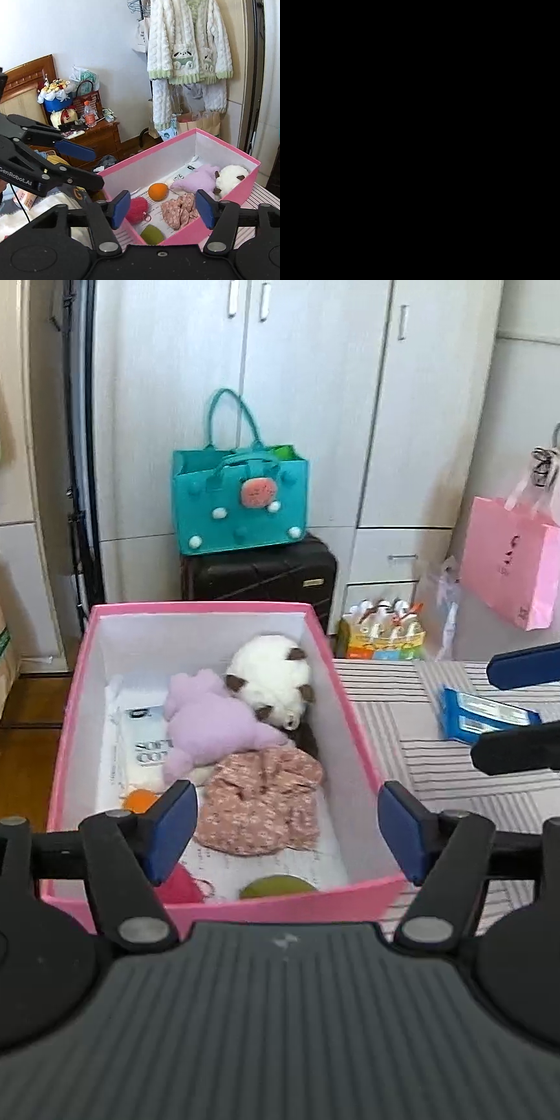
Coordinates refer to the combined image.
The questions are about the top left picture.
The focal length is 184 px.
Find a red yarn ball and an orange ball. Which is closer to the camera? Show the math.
Red yarn ball: at (136, 210), depth ≈ 37.2 cm
Orange ball: at (157, 191), depth ≈ 41.8 cm
Depths: 37.2 < 41.8
Answer: red yarn ball
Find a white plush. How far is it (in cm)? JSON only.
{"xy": [232, 177], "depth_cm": 36.5}
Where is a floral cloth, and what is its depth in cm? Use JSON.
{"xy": [180, 210], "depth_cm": 35.3}
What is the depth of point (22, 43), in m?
0.826
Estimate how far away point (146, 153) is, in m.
0.415
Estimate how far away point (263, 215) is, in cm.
7.7
